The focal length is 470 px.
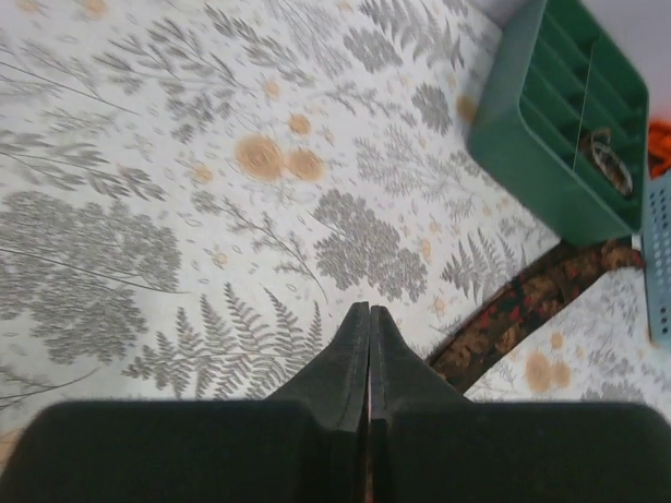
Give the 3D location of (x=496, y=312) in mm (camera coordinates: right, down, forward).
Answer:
(164, 62, 460)

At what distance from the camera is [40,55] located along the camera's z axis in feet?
1.079

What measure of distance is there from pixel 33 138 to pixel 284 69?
0.676 feet

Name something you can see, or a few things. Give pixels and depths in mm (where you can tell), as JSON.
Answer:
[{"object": "green divided tray", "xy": [526, 154], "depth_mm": 482}, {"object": "floral bench", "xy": [132, 154], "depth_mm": 341}, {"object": "brown patterned tie", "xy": [526, 315]}]

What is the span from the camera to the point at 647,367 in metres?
0.610

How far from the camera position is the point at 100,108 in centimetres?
33.9

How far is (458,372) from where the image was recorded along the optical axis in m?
0.415

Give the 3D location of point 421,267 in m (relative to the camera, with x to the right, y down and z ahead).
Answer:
(0.084, 0.016, 0.446)

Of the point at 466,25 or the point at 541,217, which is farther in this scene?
the point at 466,25

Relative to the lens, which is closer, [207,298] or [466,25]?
[207,298]

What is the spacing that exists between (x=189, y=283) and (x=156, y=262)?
25 mm

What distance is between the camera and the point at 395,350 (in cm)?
10.4

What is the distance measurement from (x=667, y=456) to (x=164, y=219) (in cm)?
34.2

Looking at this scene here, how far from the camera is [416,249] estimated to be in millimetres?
450

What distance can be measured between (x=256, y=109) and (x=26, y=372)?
0.249 m

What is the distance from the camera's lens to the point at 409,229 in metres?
0.452

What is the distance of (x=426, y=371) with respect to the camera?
0.304 ft

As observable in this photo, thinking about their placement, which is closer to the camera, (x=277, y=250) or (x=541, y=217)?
(x=277, y=250)
